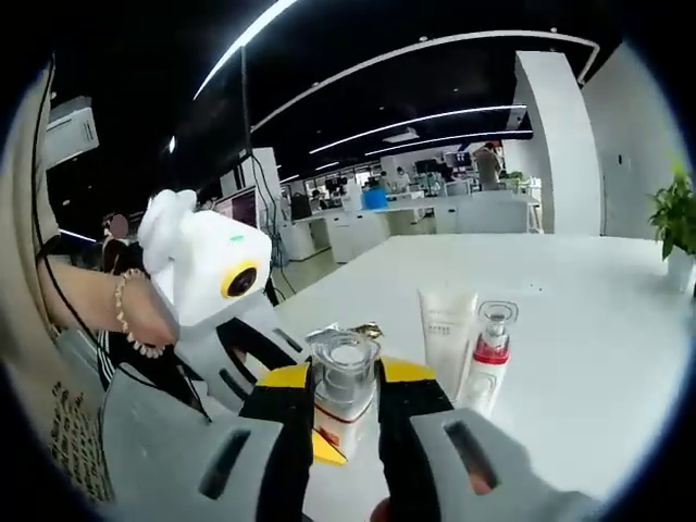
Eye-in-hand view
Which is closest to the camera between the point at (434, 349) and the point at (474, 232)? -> the point at (434, 349)
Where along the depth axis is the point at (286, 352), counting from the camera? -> 15.2 cm
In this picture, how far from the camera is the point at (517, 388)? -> 21.7 cm
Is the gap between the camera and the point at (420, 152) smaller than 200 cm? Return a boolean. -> false
